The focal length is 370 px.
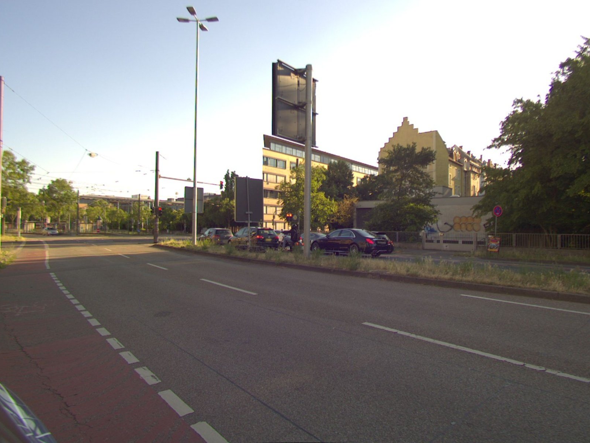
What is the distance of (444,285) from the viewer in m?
8.74

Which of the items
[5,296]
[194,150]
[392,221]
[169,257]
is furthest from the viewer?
[392,221]

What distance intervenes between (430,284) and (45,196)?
87.2 m

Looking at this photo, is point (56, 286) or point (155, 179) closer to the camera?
point (56, 286)

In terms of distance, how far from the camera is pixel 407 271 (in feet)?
32.5

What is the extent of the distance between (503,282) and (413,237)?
70.7ft

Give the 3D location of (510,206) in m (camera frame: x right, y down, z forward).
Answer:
(12.55, -0.82, 21.10)

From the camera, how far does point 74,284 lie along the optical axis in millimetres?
10088

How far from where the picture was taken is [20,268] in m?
14.5

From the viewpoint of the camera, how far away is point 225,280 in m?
10.5

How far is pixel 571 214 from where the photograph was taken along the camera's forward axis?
21493 millimetres

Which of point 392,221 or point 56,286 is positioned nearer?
point 56,286

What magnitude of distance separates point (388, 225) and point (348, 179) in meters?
25.8

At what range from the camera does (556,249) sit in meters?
21.4

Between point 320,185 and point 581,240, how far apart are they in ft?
97.6

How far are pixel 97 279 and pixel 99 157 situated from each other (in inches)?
1092

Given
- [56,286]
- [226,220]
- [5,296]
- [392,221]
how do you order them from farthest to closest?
[226,220] → [392,221] → [56,286] → [5,296]

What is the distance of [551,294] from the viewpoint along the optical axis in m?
7.19

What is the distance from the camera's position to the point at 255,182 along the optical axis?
1732cm

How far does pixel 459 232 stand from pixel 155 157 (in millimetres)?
30962

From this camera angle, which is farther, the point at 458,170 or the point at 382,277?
the point at 458,170

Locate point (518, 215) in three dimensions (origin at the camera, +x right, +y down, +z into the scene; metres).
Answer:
(15.52, -0.40, 25.16)

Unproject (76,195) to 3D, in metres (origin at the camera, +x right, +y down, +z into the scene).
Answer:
(-45.71, -5.29, 78.28)
